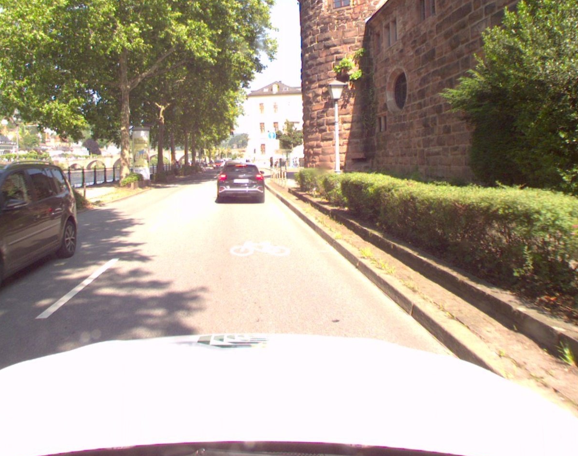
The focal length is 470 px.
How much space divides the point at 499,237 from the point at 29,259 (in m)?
5.68

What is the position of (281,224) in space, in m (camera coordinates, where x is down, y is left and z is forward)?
(-0.12, 0.26, 11.59)

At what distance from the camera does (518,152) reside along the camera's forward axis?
34.7 feet

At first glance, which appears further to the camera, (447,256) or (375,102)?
(375,102)

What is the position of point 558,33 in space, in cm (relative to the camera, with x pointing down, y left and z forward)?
(-349, -480, 871)

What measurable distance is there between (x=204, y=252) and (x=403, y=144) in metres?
16.1

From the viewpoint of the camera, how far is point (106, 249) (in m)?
8.28

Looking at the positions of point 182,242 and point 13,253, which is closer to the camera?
point 13,253

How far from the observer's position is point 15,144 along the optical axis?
60.5ft

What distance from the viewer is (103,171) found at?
33078 mm

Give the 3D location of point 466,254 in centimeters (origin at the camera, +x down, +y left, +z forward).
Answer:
(26, -187, 547)

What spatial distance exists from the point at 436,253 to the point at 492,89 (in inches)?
274

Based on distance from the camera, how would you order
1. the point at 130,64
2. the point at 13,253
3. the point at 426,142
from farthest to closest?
the point at 130,64, the point at 426,142, the point at 13,253

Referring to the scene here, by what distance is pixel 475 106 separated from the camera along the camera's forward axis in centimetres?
1186

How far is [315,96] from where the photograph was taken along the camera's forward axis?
2703 centimetres

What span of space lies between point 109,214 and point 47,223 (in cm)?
816

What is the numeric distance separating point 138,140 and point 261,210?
64.4ft

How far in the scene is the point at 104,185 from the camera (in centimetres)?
2928

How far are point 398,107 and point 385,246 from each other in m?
17.4

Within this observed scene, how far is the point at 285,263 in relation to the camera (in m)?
7.19

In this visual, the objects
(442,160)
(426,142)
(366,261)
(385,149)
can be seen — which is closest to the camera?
(366,261)

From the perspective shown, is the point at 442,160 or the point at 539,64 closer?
the point at 539,64

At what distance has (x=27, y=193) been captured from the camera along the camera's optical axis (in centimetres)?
665
